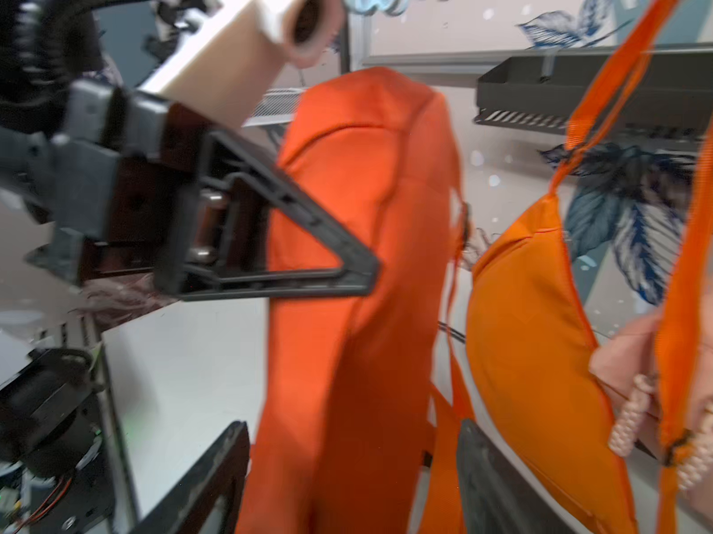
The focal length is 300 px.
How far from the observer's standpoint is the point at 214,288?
0.122 m

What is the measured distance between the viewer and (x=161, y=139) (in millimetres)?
94

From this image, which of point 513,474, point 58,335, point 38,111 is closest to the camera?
point 513,474

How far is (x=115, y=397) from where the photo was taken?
0.456m

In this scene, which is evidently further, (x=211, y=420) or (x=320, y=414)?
(x=211, y=420)

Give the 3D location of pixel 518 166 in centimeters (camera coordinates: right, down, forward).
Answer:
(33.3, -19.4, 62.3)

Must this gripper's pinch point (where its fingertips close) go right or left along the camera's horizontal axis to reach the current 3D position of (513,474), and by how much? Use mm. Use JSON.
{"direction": "right", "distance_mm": 38}

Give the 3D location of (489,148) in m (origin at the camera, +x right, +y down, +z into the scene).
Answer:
(0.289, -0.240, 0.652)

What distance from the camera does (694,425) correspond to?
0.734ft

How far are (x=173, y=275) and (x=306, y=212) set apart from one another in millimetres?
59

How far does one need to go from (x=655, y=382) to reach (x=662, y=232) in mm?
397

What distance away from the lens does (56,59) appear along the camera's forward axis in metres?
0.122

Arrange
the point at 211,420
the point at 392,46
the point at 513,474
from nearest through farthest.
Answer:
the point at 513,474 → the point at 211,420 → the point at 392,46

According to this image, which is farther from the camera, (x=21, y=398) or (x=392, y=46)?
(x=392, y=46)

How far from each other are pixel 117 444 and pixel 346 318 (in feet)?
1.556

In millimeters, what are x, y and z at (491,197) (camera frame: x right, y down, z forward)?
(305, -148, 684)

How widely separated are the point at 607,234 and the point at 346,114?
63.0cm

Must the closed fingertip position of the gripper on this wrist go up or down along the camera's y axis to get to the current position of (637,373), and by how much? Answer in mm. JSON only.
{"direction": "down", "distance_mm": 32}

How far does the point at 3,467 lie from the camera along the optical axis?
0.356m

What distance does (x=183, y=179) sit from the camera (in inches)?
4.58

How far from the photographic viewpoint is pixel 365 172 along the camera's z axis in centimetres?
12.0

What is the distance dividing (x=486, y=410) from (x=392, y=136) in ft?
1.393

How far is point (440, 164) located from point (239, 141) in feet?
0.296

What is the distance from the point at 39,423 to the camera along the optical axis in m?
0.308

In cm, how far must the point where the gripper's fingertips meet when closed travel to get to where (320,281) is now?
5.3

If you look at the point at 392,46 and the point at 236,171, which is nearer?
the point at 236,171

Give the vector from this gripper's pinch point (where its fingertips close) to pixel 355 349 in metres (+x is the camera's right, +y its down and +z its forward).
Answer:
(0.000, -0.019, 0.024)
